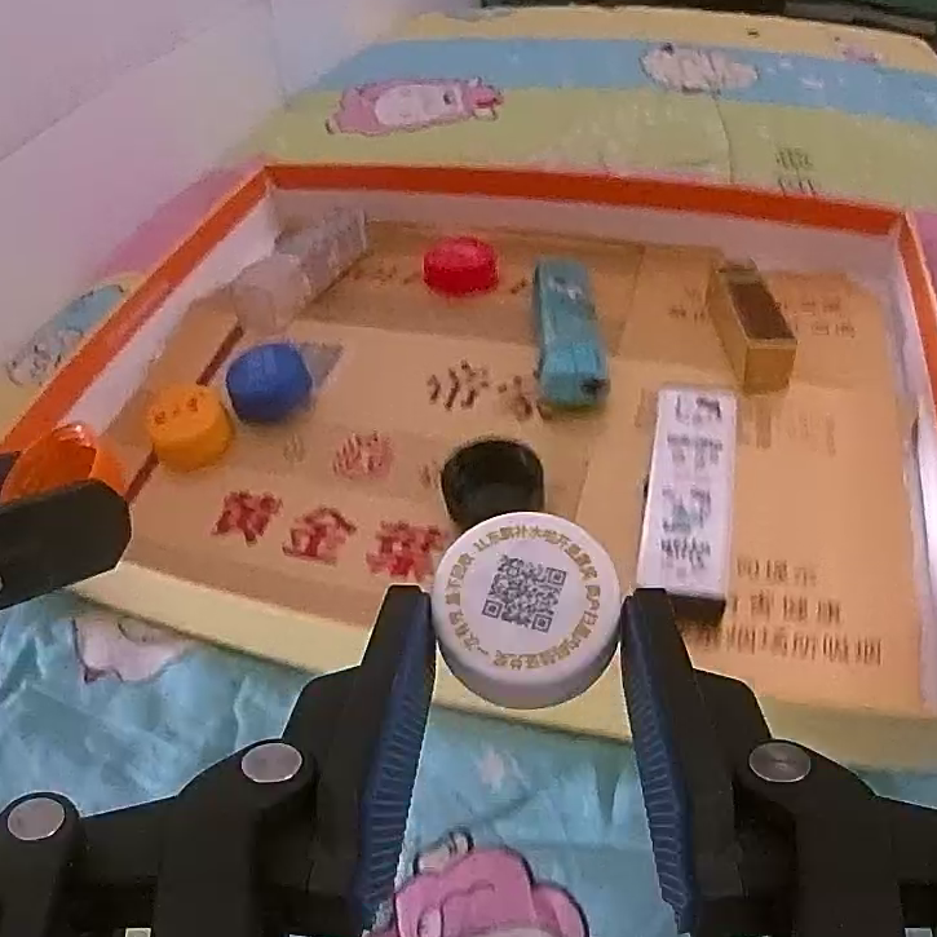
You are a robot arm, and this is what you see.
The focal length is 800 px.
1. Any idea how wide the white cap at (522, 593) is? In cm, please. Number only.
2.8
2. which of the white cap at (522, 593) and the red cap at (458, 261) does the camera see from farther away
red cap
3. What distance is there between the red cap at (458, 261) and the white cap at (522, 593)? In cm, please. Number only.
22.2
